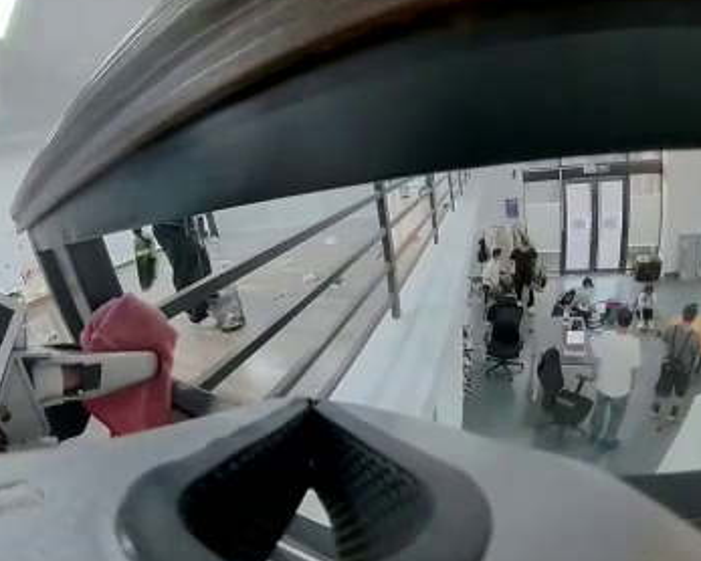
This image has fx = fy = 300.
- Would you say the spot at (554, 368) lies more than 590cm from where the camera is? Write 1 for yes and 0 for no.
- 0
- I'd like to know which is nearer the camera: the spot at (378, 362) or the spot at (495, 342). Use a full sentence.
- Out of the spot at (378, 362) and the spot at (495, 342), closest to the camera is the spot at (378, 362).
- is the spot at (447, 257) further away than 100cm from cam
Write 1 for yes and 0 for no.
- 1
